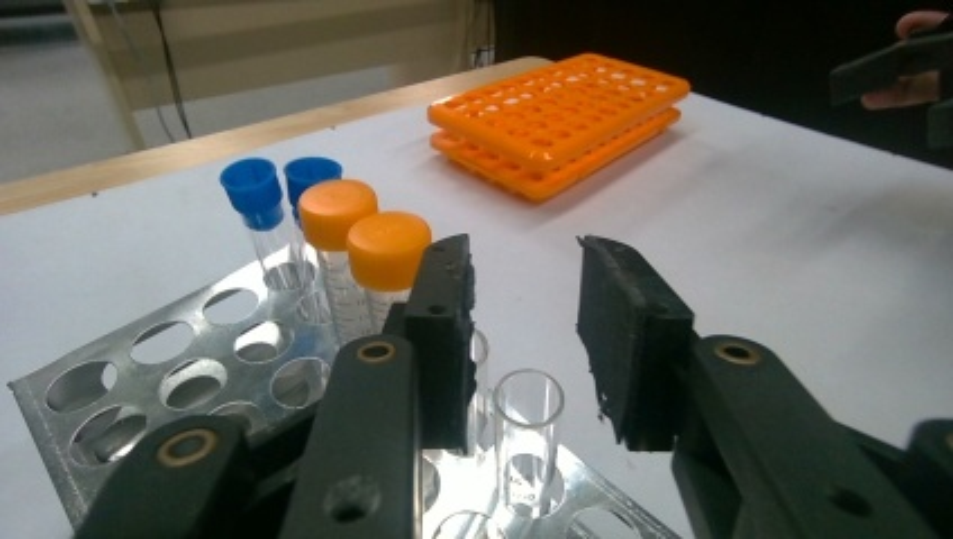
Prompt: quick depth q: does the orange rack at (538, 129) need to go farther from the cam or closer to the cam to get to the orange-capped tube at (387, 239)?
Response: Closer

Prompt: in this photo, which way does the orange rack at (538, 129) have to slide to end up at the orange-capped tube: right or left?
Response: Left

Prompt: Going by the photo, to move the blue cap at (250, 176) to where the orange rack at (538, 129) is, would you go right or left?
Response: Right

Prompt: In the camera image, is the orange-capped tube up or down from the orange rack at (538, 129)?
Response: Down

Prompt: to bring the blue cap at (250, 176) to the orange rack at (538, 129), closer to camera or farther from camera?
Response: Farther

